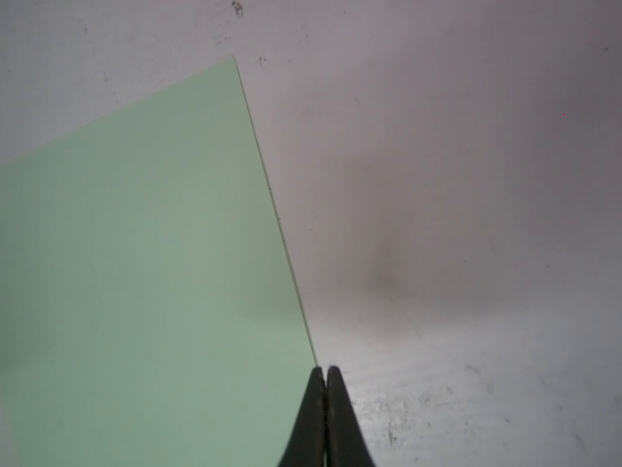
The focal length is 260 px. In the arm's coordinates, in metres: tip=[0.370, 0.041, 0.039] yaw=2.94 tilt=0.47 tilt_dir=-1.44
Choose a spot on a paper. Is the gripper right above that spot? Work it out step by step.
Paper: at (120, 237)
Spot straight below the gripper: (334, 339)
Offset right in the image ≈ -0.123 m
Offset up in the image ≈ 0.045 m
Image right, in the arm's axes = (cos(yaw), sin(yaw)) = (cos(2.94), sin(2.94)) = (-0.980, 0.200)
Image up, in the arm's axes = (-sin(yaw), cos(yaw)) = (-0.200, -0.980)
Move = offset right × image right + offset up × image up = -0.123 × (-0.980, 0.200) + 0.045 × (-0.200, -0.980) = (0.112, -0.069) m
Goal = tip + move = (0.370, 0.041) + (0.112, -0.069) = (0.482, -0.028) m
Distance to move = √(0.112² + (-0.069)²) = 0.132 m
Lined up (within 0.02 m)? 0.132 ≥ 0.02, so no
